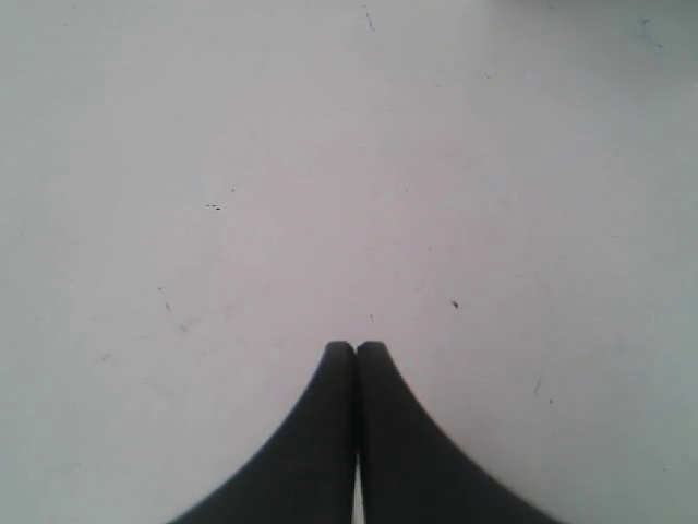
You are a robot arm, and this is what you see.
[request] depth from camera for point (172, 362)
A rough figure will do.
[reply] Maybe 23cm.
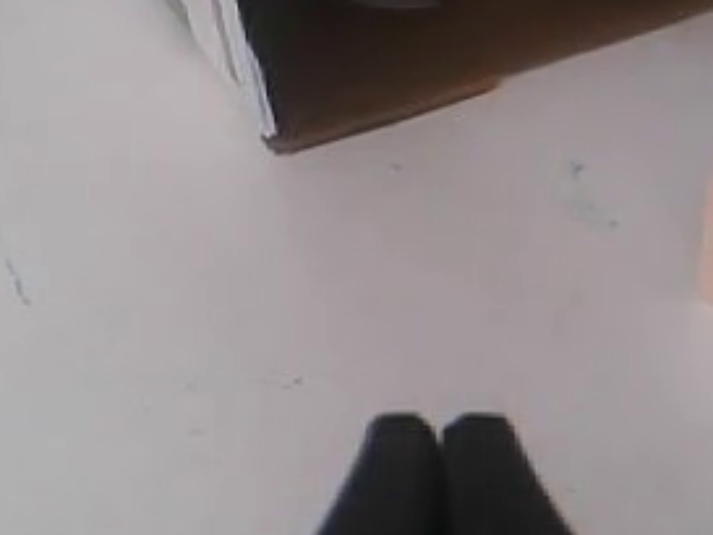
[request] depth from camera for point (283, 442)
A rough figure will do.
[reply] Maybe 40cm.
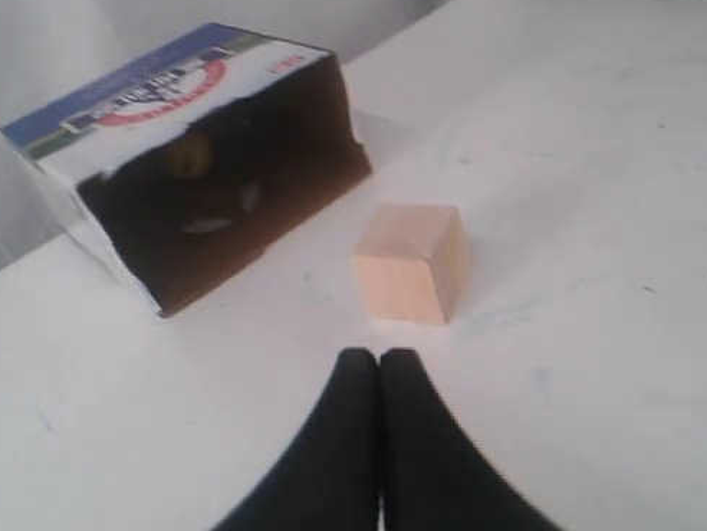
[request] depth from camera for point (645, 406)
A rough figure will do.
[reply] Maybe 39cm.
